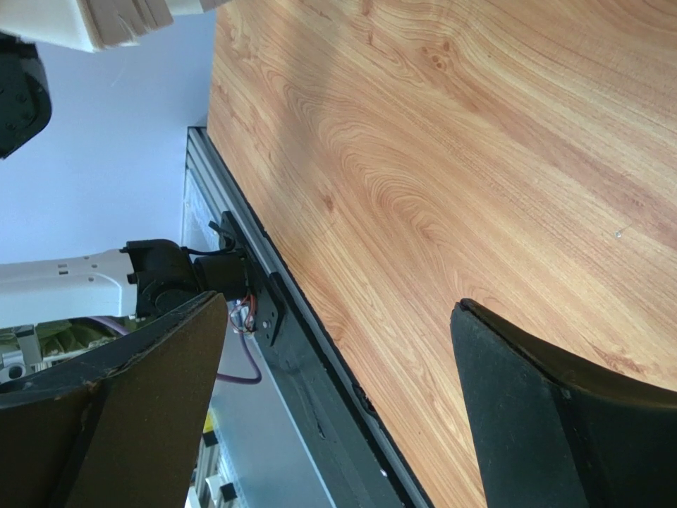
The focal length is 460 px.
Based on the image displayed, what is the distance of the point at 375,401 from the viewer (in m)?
0.394

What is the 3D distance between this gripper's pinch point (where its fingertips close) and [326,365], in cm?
33.1

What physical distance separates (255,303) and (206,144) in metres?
0.299

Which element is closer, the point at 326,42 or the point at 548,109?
the point at 548,109

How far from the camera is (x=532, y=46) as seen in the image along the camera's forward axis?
223 mm

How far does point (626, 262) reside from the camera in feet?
0.658

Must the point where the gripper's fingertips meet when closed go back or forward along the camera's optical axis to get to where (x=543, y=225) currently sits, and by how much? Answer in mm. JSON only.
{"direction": "forward", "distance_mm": 83}

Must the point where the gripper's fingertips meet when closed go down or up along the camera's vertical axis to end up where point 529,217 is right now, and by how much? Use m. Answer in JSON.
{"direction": "up", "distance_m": 0.036}

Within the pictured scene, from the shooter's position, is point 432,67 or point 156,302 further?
point 156,302

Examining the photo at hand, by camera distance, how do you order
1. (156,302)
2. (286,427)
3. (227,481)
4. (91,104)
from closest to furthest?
(156,302)
(286,427)
(91,104)
(227,481)

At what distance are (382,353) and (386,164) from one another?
0.154 m

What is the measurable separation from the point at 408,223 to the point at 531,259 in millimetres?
100

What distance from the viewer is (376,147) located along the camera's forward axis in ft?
1.118

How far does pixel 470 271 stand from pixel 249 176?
1.184 feet

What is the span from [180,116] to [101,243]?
296mm

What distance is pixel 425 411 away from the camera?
0.337 metres

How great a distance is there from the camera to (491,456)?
10.9cm

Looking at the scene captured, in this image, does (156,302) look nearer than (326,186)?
No

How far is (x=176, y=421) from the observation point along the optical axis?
0.109m

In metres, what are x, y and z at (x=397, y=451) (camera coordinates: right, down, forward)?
(0.050, 0.167, 0.385)

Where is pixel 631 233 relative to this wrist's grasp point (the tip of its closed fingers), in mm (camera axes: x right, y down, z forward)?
(129, -25, 48)

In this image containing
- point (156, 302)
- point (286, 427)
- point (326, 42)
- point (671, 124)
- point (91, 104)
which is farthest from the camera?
point (91, 104)

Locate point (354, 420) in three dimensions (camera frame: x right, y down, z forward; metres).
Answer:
(0.015, 0.157, 0.429)

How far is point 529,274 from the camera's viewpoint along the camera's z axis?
0.244 m

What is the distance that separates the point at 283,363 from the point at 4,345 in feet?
2.196

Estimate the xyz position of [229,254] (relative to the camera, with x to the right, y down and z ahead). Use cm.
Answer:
(-14.0, 0.0, 58.6)

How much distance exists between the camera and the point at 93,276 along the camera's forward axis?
0.474 metres
